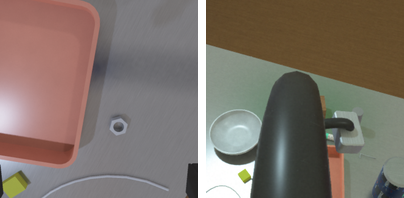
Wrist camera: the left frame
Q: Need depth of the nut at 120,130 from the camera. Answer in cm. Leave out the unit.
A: 31.5
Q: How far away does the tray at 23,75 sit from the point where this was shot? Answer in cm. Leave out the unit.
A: 30.3
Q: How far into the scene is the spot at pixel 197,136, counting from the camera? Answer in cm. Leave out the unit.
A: 32.5
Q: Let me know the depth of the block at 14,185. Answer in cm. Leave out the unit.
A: 32.4
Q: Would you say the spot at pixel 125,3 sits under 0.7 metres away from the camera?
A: Yes
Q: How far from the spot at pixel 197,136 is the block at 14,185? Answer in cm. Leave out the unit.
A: 23.4
